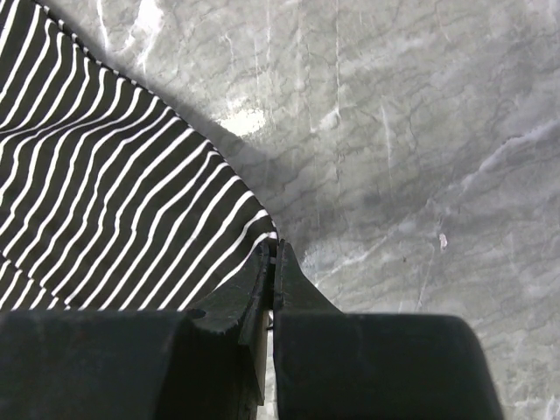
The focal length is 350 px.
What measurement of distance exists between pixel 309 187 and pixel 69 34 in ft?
0.483

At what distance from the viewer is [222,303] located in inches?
3.26

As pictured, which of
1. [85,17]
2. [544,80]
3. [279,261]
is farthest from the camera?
[85,17]

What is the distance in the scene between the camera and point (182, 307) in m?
0.202

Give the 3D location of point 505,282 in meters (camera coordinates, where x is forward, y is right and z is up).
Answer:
(0.174, 0.111, -0.038)

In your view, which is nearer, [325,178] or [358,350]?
[358,350]

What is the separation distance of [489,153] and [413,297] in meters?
0.082

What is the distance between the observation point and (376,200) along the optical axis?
0.174 meters

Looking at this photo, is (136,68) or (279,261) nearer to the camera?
(279,261)

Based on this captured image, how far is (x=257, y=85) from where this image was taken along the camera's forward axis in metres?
0.169

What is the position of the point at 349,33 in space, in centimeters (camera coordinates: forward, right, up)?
(15.6, 2.9, 8.0)

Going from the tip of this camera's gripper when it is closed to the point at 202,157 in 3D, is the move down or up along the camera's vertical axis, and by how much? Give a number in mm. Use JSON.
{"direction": "up", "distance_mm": 44}

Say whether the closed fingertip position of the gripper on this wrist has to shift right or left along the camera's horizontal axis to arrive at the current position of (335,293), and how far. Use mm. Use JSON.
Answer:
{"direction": "right", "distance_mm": 32}

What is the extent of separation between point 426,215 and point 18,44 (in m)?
0.228

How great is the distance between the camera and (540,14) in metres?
0.143

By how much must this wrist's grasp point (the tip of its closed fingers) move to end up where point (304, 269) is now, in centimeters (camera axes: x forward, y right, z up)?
(4.1, 1.5, -1.6)

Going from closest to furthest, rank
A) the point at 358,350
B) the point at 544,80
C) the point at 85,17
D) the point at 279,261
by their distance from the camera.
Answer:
the point at 358,350 < the point at 279,261 < the point at 544,80 < the point at 85,17

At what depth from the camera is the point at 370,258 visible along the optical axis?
18.2 centimetres

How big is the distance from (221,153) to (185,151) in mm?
18

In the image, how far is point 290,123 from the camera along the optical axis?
171 mm

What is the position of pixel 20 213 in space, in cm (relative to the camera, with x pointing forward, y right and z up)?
(20.3, -15.9, -0.3)

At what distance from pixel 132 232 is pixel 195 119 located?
0.073 meters

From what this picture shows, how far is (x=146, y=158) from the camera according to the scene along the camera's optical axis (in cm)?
17.9

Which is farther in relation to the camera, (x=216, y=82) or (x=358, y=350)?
(x=216, y=82)

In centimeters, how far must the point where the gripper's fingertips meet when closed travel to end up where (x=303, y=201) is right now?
4.1

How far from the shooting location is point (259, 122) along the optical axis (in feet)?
0.569

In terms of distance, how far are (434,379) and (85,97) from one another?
0.668 feet
